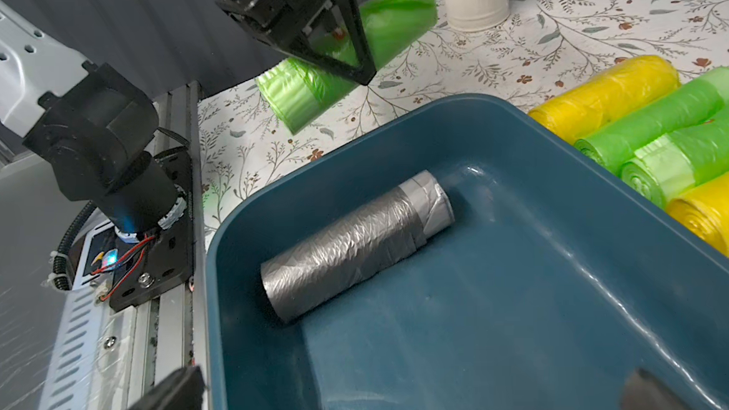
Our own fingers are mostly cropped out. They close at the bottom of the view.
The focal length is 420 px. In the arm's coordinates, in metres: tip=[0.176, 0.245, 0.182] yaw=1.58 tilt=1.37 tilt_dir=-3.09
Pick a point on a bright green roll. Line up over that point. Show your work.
Bright green roll: at (689, 105)
Going straight down, the gripper lands: below the picture
Error right in the picture ≈ 0.197 m
Error up in the picture ≈ 0.245 m
Picture right, in the arm's axes = (cos(yaw), sin(yaw)) = (cos(1.58), sin(1.58)) = (-0.009, 1.000)
Picture up, in the arm's axes = (-sin(yaw), cos(yaw)) = (-1.000, -0.009)
Move = error right · picture right + error up · picture up = 0.197 · (-0.009, 1.000) + 0.245 · (-1.000, -0.009) = (-0.247, 0.195) m
Goal = tip + move = (0.176, 0.245) + (-0.247, 0.195) = (-0.071, 0.440) m
Length of the move = √((-0.247)² + 0.195²) = 0.315 m
Lined up before the move (within 0.02 m)? 0.315 ≥ 0.02, so no
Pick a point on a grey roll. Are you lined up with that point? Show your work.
Grey roll: at (390, 227)
Going straight down, the gripper lands: below the picture
Error right in the picture ≈ -0.046 m
Error up in the picture ≈ 0.170 m
Picture right, in the arm's axes = (cos(yaw), sin(yaw)) = (cos(1.58), sin(1.58)) = (-0.009, 1.000)
Picture up, in the arm's axes = (-sin(yaw), cos(yaw)) = (-1.000, -0.009)
Move = error right · picture right + error up · picture up = -0.046 · (-0.009, 1.000) + 0.170 · (-1.000, -0.009) = (-0.170, -0.048) m
Goal = tip + move = (0.176, 0.245) + (-0.170, -0.048) = (0.006, 0.197) m
Length of the move = √((-0.170)² + (-0.048)²) = 0.177 m
Lined up (within 0.02 m)? 0.177 ≥ 0.02, so no
